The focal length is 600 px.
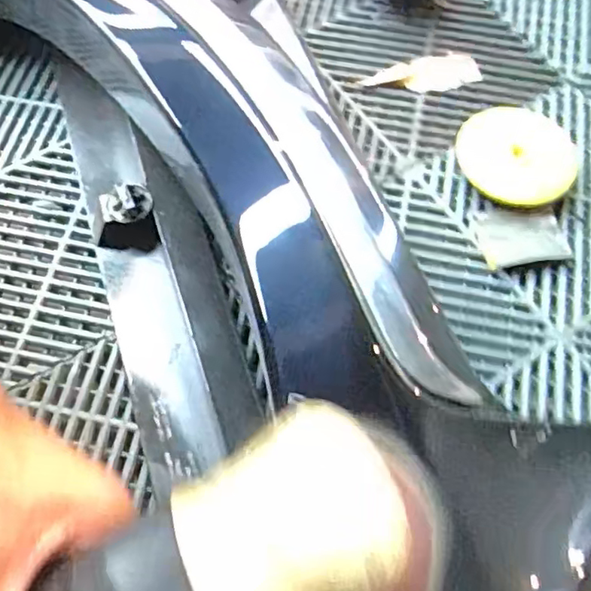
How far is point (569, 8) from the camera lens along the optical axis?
0.632 meters

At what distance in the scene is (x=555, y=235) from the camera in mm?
517

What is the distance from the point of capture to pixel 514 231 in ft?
1.696

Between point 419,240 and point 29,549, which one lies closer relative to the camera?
point 29,549

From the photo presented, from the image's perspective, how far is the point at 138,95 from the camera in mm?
452

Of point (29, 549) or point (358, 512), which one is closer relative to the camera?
point (358, 512)

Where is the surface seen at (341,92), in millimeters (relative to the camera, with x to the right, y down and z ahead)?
(45, -196, 585)

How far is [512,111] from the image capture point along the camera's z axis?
0.551 m

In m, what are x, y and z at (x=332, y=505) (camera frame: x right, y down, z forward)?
(0.012, 0.070, 0.202)

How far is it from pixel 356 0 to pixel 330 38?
0.074 metres

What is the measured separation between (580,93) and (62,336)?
53.3 cm

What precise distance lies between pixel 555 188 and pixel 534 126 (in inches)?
2.44

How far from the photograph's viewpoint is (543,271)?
512mm

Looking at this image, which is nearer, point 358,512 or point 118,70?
point 358,512

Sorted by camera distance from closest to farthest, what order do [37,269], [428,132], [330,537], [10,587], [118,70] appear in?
[330,537]
[10,587]
[118,70]
[37,269]
[428,132]

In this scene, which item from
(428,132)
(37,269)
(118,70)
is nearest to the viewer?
(118,70)

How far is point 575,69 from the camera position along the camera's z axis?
59.8cm

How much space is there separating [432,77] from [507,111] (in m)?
0.084

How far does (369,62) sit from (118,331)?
35.8 cm

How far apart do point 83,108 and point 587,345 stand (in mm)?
496

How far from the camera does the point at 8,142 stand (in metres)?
0.565

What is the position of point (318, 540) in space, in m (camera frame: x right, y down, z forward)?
(0.008, 0.081, 0.199)

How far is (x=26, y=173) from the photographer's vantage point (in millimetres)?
546
